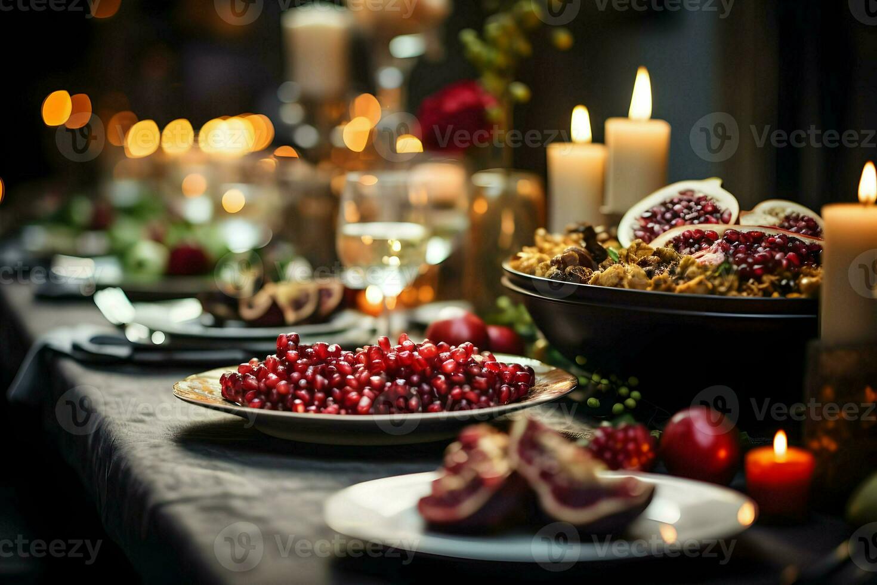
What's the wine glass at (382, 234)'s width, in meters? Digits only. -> 0.091
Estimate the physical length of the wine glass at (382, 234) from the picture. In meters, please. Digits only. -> 0.158
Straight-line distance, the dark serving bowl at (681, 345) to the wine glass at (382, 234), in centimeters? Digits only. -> 40.7
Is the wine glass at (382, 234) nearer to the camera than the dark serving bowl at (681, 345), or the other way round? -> dark serving bowl
